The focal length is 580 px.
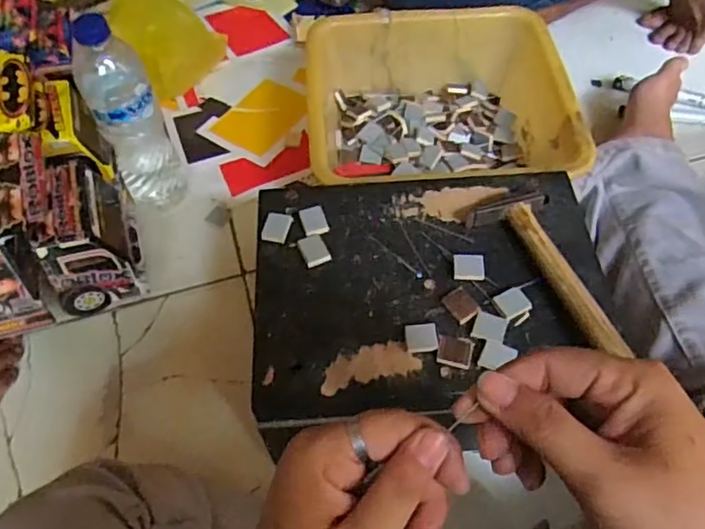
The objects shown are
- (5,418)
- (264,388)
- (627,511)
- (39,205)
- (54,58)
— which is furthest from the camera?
(54,58)

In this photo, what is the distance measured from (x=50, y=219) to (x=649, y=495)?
0.502 metres

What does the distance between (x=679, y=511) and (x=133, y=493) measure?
0.321 meters

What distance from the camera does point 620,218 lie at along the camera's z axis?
0.584m

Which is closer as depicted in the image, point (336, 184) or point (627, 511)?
point (627, 511)

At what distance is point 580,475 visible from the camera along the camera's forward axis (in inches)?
7.75

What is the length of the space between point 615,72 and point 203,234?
58.8 cm

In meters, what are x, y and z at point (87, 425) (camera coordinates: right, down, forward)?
(-0.246, 0.149, 0.541)

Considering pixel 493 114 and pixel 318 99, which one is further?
pixel 493 114

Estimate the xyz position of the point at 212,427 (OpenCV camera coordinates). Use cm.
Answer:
(-12.7, 14.8, 53.2)

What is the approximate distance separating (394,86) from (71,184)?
1.323 ft

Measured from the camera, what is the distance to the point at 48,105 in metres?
0.605

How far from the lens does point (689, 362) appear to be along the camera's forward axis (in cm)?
44.8

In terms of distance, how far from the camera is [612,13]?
0.885 meters

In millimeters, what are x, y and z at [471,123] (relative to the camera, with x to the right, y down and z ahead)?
(143, -170, 703)

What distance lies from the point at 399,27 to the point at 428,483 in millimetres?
592

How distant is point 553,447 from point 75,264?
46.5cm

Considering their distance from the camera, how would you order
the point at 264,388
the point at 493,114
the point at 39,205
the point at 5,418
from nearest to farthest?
the point at 264,388 → the point at 39,205 → the point at 5,418 → the point at 493,114

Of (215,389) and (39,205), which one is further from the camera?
(215,389)

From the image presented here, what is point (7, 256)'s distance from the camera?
1.606ft

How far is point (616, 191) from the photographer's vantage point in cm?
61.3

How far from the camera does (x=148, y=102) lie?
22.52 inches

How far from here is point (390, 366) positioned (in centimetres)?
42.4
